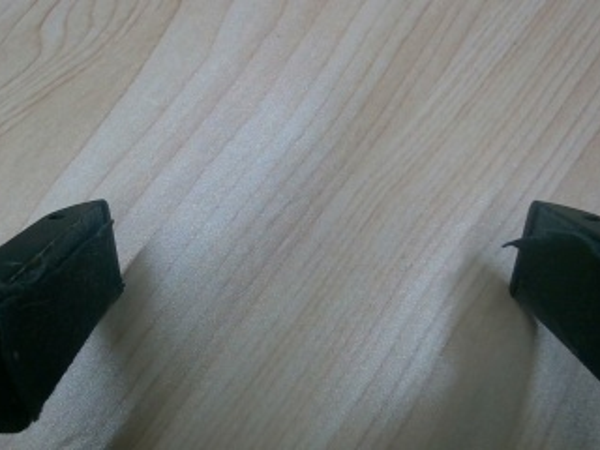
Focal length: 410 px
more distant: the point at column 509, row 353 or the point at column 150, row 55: the point at column 150, row 55
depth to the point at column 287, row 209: 10 cm
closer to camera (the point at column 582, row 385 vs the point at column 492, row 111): the point at column 582, row 385
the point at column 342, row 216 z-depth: 10 cm
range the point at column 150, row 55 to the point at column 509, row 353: 13 cm
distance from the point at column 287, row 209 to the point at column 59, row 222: 5 cm
